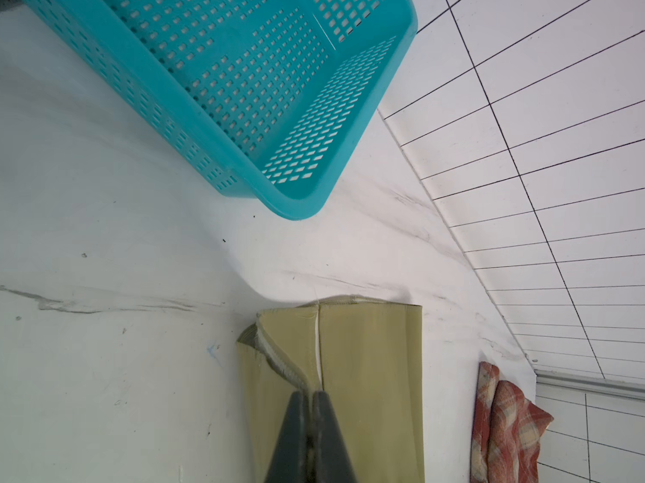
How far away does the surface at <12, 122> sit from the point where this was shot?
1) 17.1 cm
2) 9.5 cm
1)
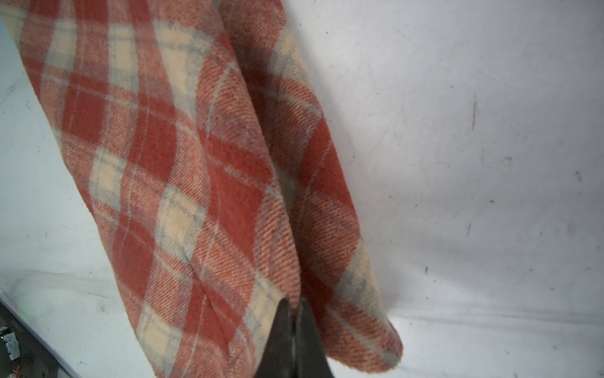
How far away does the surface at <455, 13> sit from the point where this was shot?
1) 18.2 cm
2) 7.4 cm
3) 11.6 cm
3)
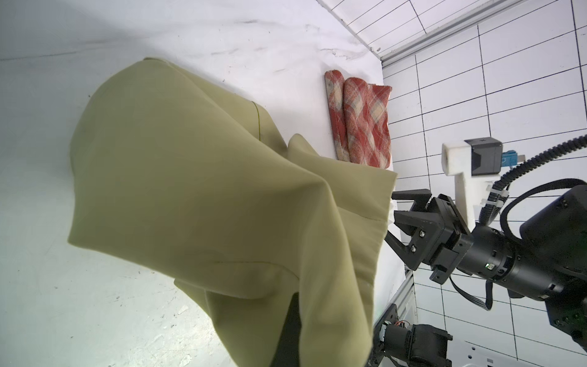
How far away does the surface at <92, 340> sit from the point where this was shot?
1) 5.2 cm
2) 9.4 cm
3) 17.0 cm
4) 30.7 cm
3)
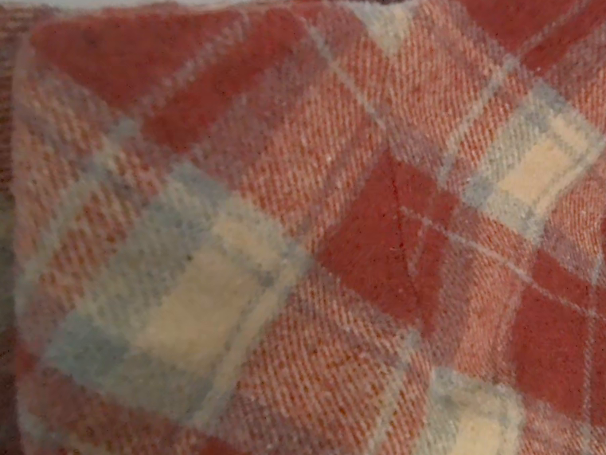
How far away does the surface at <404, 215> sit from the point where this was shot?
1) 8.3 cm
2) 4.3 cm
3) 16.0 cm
3)
